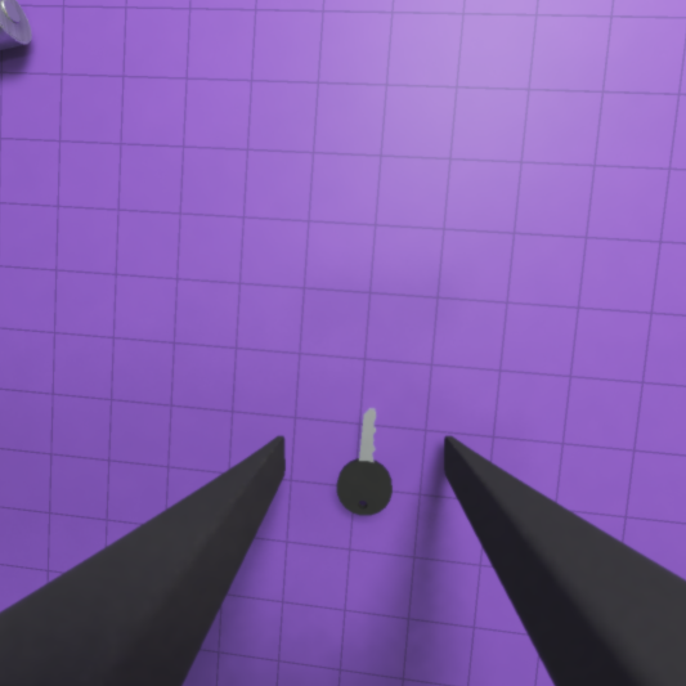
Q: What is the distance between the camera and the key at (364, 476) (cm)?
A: 16.1
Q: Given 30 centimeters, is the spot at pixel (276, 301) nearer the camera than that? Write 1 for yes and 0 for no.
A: 1
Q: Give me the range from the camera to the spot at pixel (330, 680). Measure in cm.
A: 17.4
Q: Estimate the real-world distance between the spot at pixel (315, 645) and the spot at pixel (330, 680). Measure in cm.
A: 1.7
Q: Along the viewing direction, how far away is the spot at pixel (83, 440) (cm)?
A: 17.6
